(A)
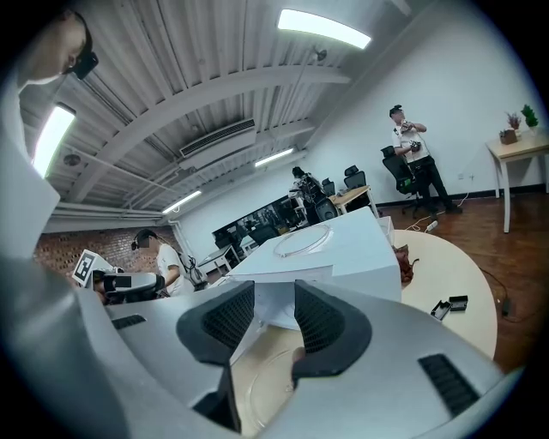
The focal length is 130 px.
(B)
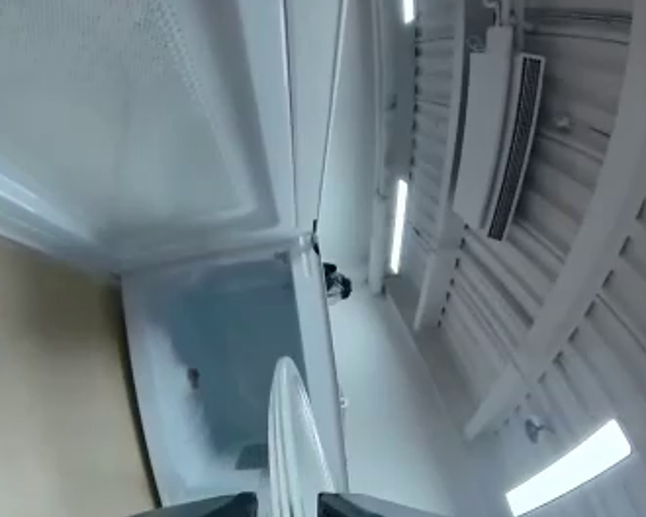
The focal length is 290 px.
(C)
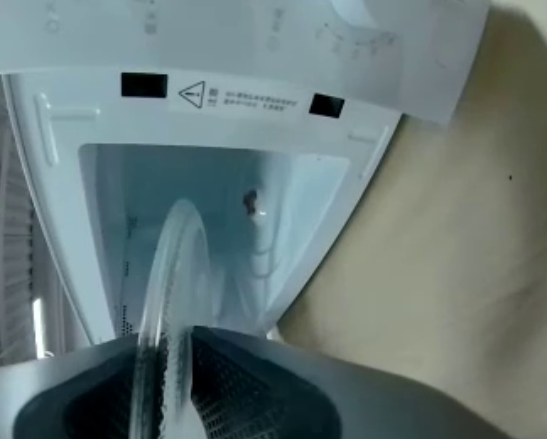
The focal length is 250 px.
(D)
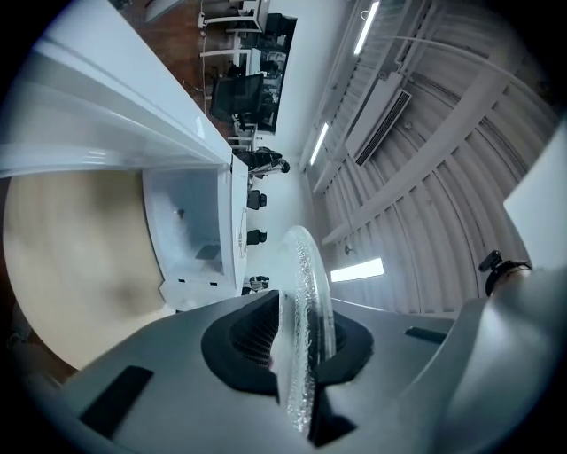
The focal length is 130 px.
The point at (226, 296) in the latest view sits 1 ft from the camera.
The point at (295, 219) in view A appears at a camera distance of 15 ft.
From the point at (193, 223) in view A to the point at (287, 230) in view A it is 11 ft.
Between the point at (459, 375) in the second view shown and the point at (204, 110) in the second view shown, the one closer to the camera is the point at (204, 110) in the second view shown.
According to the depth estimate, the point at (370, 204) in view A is 7 ft from the camera.
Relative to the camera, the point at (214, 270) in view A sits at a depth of 14 ft.
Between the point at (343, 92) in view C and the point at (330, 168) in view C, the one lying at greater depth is the point at (330, 168) in view C.
